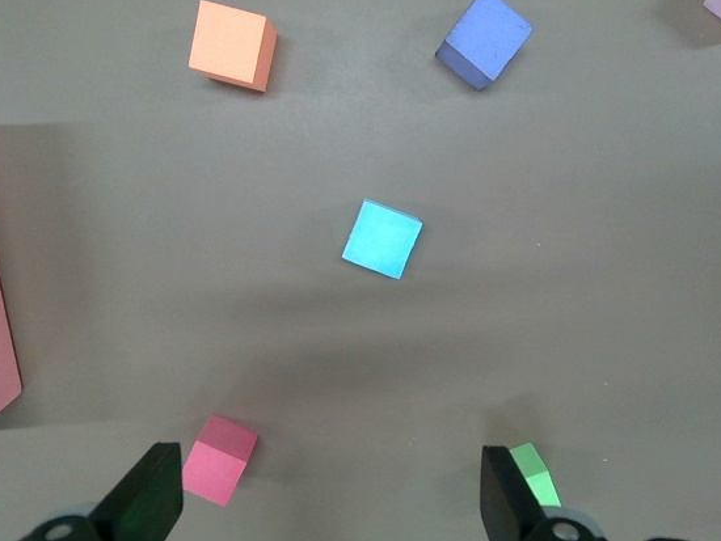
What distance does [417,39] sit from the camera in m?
0.510

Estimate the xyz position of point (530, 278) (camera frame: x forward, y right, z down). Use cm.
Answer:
(55.9, 18.8, 0.9)

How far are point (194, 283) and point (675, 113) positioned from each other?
54.6 cm

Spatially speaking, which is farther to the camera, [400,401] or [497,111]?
[400,401]

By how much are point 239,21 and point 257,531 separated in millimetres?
567

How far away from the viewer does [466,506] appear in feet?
2.020

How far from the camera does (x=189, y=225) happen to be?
0.547 m

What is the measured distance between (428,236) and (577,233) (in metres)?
0.164

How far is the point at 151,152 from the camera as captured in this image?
53.1 cm

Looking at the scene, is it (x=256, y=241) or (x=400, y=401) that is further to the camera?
(x=400, y=401)

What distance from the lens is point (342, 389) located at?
1.919 ft

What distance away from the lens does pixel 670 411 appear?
0.593 metres

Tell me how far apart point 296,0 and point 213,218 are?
23.7 centimetres

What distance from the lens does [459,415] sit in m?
0.592

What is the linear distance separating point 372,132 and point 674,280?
374mm

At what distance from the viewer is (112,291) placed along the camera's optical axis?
1.840ft

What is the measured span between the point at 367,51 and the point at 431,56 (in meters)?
0.066

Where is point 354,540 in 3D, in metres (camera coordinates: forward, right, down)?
(0.623, -0.007, 0.331)

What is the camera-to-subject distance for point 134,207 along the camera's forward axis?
54.2cm

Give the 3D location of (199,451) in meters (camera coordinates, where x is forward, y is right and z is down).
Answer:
(0.536, -0.169, 0.190)

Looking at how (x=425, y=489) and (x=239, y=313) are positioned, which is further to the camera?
(x=425, y=489)
